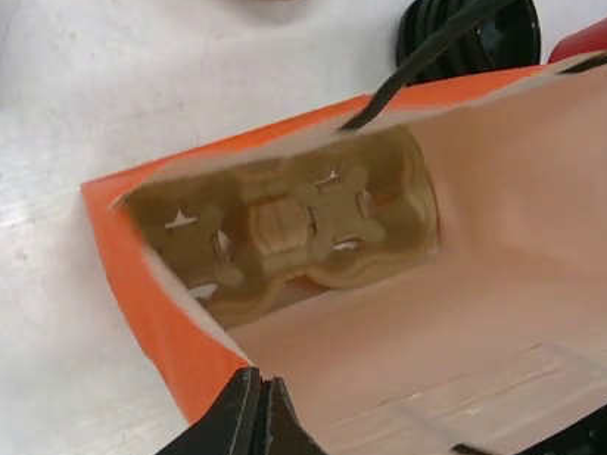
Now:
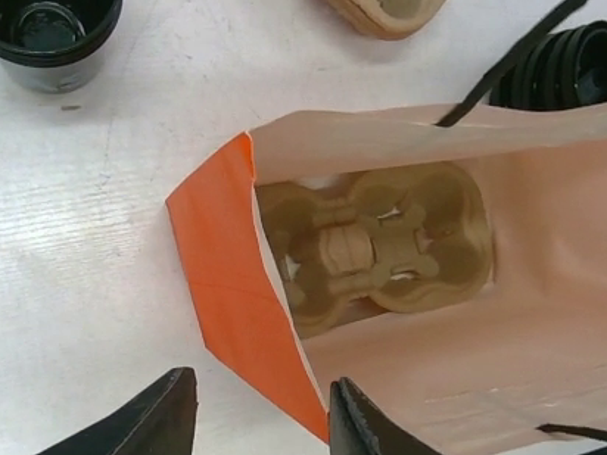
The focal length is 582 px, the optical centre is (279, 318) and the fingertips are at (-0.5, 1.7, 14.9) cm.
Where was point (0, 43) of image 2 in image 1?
out of view
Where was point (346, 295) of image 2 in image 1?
[281, 276]
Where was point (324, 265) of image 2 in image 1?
[256, 246]
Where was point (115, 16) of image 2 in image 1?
out of view
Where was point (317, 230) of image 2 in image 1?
[247, 207]
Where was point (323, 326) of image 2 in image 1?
[258, 310]
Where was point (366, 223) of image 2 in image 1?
[301, 192]
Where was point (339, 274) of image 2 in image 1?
[273, 254]
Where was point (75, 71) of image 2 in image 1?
out of view
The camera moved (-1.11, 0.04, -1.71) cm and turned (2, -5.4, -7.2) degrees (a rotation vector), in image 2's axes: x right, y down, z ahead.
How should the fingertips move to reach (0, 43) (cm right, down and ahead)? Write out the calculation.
Match in image 1: out of view, so can't triangulate
Depth ≈ 27.9 cm
Right of the camera ≈ -13.6 cm
Down from the camera ≈ -13.4 cm
From the fingertips = (right, down, depth) − fingertips = (-13.6, -13.4, 27.9) − (-0.5, 1.7, 14.9) = (-13.1, -15.1, 13.0) cm
Between the fingers? no
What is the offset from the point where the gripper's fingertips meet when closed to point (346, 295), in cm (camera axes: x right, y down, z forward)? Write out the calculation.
Match in image 1: (281, 276)
Lens distortion: small
Corrected for the turn = (281, 276) rotated by (-2, 5.4, 7.2) degrees = (340, 300)
Disparity in x = 340 − 346 = -6 px, too small to triangulate
Depth ≈ 39.9 cm
Right of the camera = (x − centre x) × depth / focal length = (346 − 279) × 39.9 / 582 = 4.6 cm
Down from the camera = (y − centre y) × depth / focal length = (295 − 318) × 39.9 / 582 = -1.6 cm
From the fingertips = (right, down, depth) − fingertips = (4.6, -1.6, 39.9) − (-0.5, 1.7, 14.9) = (5.1, -3.3, 25.0) cm
Between the fingers? no
